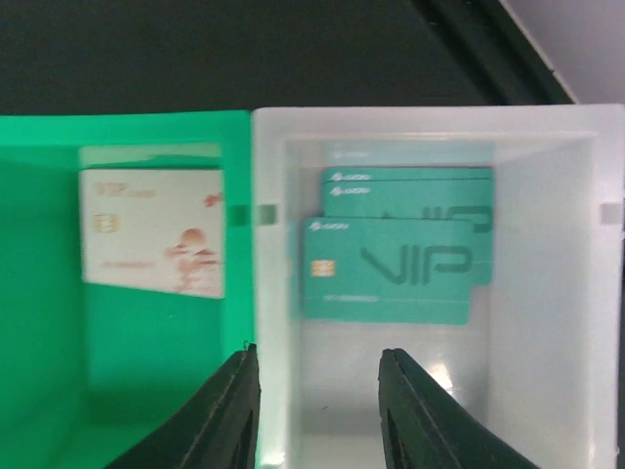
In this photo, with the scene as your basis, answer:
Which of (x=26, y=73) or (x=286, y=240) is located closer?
(x=286, y=240)

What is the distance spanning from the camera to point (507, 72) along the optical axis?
7.72 inches

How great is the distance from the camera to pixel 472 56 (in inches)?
7.75

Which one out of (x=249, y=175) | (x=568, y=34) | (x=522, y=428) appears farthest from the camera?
(x=568, y=34)

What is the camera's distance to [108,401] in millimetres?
216

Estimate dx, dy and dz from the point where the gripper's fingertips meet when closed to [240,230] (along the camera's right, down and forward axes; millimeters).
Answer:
(-27, -35, 40)

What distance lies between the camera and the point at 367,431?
20.9cm

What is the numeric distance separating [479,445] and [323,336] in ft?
0.51

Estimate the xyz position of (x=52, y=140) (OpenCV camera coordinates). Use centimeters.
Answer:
(-9.4, -3.5, 13.8)

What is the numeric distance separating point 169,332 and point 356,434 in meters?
0.12

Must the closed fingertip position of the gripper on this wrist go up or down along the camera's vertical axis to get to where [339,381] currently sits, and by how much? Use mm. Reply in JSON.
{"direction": "down", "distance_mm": 46}

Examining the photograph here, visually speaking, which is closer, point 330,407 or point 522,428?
point 522,428

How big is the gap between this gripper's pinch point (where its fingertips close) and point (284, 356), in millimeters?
42

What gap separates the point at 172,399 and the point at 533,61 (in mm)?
266

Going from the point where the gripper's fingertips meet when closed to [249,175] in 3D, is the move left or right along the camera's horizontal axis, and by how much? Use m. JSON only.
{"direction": "left", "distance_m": 0.024}

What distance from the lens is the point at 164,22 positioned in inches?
8.04

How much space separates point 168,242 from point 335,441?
13.9 cm

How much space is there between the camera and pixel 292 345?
0.15 metres

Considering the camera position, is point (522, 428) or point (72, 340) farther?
point (72, 340)

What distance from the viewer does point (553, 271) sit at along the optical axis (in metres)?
0.14

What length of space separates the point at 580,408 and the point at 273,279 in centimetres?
11.4

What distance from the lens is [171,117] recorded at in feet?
0.45

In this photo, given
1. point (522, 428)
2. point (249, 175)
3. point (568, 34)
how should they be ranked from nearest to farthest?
point (249, 175) < point (522, 428) < point (568, 34)

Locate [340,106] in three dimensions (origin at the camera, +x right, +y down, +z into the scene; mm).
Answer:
(17, -68, 201)

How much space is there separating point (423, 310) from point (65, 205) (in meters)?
0.19

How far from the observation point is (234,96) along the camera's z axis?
0.20 meters

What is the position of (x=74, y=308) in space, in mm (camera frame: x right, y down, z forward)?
(-124, 39, 201)
